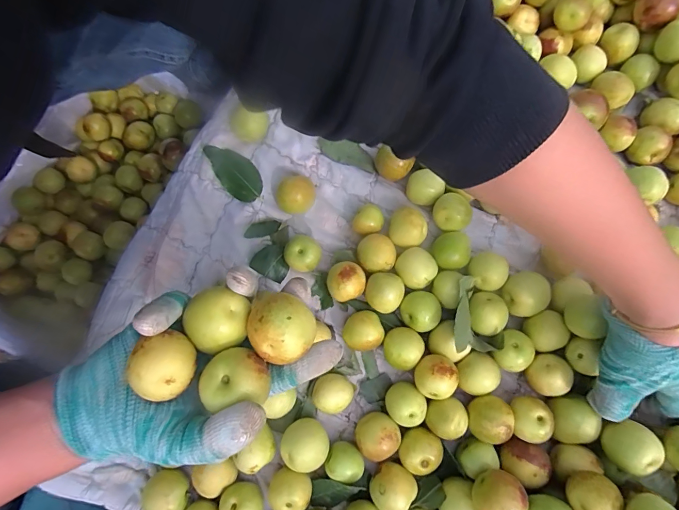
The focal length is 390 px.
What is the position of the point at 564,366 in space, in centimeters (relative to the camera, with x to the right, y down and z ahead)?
(18.8, 9.3, 32.8)

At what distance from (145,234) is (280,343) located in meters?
0.251

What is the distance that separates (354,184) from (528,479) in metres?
0.291

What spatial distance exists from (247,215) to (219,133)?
0.297ft

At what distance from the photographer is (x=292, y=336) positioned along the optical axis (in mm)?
218

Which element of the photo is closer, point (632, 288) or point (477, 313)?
point (632, 288)

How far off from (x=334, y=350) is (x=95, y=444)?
0.145 meters

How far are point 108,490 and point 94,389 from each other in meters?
0.161

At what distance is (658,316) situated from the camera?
0.764 ft

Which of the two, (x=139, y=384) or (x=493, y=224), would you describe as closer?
(x=139, y=384)

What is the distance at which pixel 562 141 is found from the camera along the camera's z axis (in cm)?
19.4

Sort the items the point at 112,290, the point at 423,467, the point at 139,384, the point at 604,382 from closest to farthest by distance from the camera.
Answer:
the point at 139,384
the point at 604,382
the point at 423,467
the point at 112,290

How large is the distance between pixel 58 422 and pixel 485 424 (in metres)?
0.291

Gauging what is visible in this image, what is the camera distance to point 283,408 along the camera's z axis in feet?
1.079

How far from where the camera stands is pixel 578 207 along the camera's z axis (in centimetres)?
20.3

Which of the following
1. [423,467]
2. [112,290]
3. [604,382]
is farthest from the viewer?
[112,290]

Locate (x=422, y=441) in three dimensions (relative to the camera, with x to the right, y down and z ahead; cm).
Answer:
(6.9, 15.4, 32.3)

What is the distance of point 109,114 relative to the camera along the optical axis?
0.584 metres

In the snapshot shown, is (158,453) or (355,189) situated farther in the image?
(355,189)

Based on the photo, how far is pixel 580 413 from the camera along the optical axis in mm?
314

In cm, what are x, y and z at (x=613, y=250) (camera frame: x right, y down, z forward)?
(14.7, -0.3, 21.0)

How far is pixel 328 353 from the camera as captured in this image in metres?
0.232

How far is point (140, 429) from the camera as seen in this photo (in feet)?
0.692
